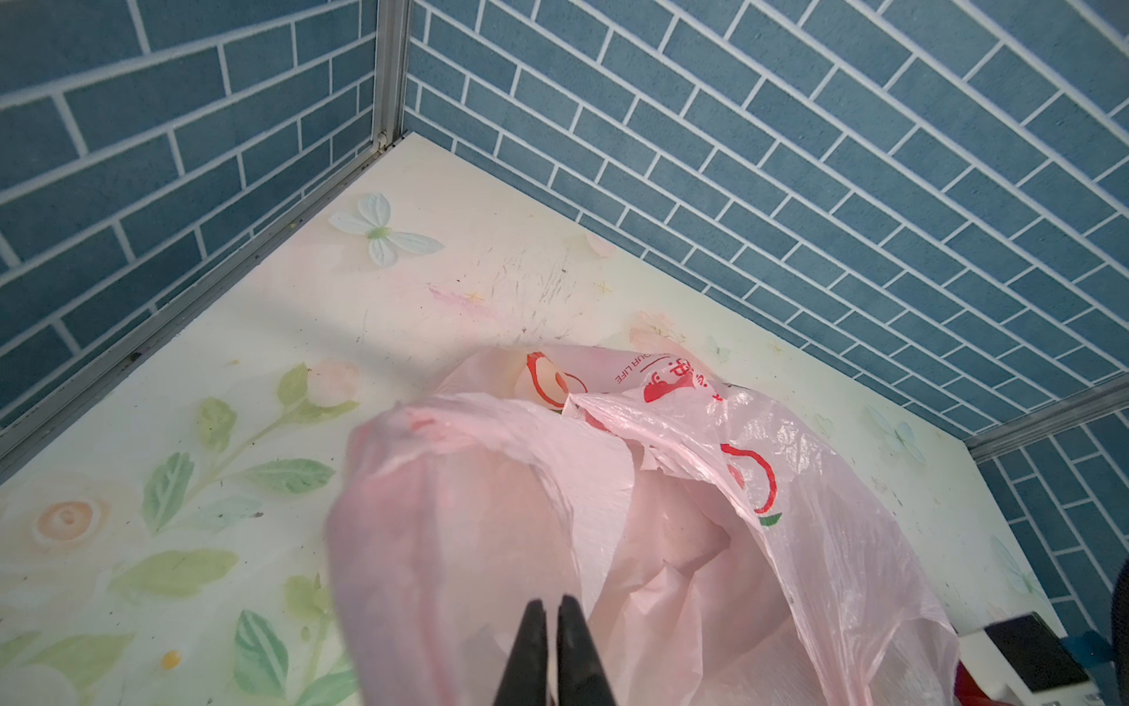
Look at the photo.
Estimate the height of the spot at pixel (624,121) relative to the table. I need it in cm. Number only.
14.1
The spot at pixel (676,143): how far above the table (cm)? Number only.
15.2
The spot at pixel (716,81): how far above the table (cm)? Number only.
22.8
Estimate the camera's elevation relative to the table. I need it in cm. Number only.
31.9
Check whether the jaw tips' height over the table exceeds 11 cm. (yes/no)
Yes.
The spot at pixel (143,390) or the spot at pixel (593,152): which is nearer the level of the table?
spot at pixel (143,390)
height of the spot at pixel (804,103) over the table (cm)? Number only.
25.6
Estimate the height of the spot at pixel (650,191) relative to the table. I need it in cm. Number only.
8.2
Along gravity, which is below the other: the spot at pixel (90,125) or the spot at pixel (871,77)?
spot at pixel (90,125)
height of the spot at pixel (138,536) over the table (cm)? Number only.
0.0
